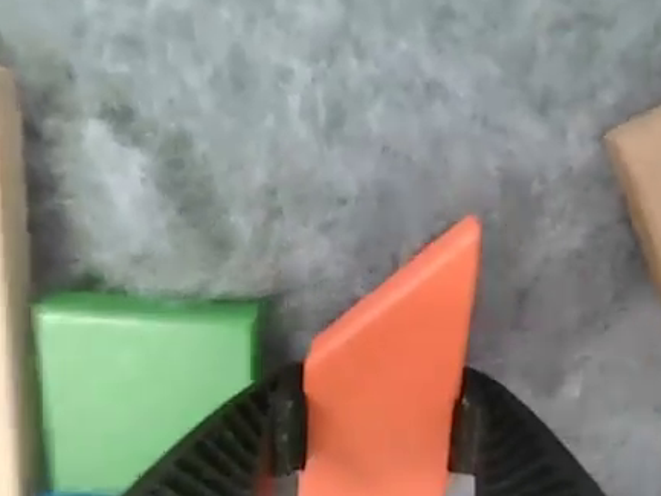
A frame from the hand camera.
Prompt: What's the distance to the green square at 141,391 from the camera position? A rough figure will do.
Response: 115 millimetres.

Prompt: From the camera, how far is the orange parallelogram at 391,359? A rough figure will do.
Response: 109 millimetres.

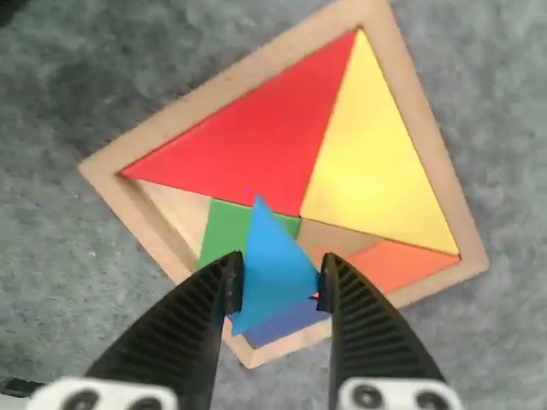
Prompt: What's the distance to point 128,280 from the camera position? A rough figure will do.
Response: 176 millimetres.

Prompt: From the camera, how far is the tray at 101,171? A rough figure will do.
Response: 146 millimetres.

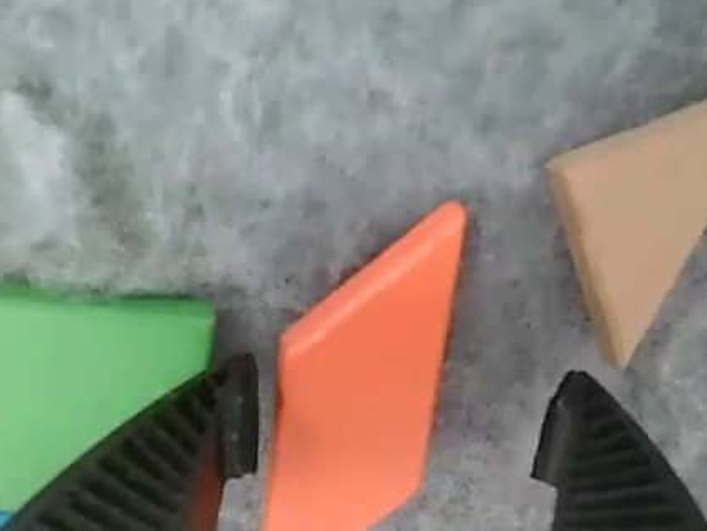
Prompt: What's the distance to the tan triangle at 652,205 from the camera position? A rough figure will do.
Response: 115 millimetres.

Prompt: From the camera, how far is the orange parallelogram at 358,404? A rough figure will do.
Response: 114 millimetres.

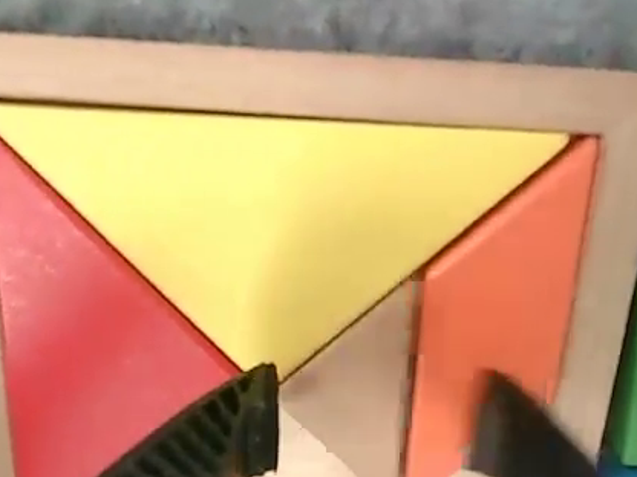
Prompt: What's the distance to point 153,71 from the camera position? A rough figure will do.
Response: 114 millimetres.

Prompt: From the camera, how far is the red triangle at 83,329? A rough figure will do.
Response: 127 millimetres.

